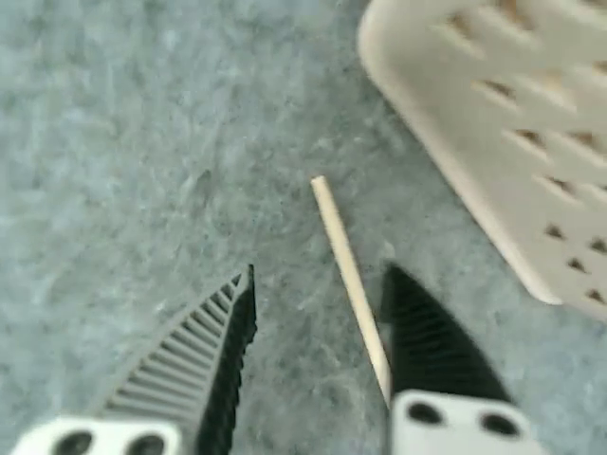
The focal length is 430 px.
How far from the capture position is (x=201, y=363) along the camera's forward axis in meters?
0.089

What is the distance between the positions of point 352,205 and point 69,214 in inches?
3.68

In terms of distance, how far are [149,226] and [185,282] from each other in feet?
0.073

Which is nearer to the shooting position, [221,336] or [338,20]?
[221,336]

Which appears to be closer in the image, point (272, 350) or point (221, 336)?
point (221, 336)

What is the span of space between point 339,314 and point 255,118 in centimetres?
7.6

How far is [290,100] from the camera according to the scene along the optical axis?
14.5 cm

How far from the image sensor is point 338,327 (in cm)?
15.9

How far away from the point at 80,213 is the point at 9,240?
0.072 feet

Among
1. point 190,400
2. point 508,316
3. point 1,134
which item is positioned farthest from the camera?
point 508,316

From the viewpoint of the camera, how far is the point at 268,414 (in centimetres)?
16.0

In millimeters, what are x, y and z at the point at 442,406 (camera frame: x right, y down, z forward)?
(24, 31, 75)

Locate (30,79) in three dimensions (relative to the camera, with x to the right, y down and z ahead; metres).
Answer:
(-0.083, -0.046, 0.131)

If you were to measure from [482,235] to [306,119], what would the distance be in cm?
7.9

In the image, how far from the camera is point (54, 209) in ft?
0.447

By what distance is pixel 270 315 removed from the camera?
6.05 inches

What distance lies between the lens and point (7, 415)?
0.468 ft

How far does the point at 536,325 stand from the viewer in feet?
0.571

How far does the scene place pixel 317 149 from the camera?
0.148m

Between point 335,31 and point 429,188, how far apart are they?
63 mm

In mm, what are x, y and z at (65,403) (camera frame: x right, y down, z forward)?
(-81, 59, 146)

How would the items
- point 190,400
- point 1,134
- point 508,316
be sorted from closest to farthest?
1. point 190,400
2. point 1,134
3. point 508,316
